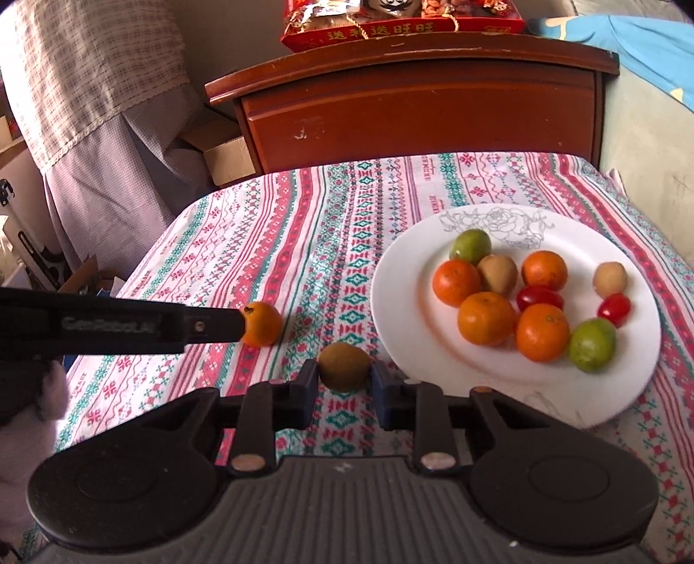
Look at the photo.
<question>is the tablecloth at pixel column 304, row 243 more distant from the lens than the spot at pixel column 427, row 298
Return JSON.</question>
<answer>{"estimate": true}</answer>
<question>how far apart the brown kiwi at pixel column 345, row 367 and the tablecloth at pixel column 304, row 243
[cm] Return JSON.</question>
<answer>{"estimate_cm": 18.5}</answer>
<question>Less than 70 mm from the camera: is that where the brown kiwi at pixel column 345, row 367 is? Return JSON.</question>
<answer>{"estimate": false}</answer>
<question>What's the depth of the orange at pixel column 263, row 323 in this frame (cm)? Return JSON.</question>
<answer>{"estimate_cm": 20.8}</answer>
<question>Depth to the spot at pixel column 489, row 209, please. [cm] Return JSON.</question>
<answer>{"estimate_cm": 26.3}</answer>
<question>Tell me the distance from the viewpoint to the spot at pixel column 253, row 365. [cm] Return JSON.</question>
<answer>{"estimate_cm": 20.8}</answer>
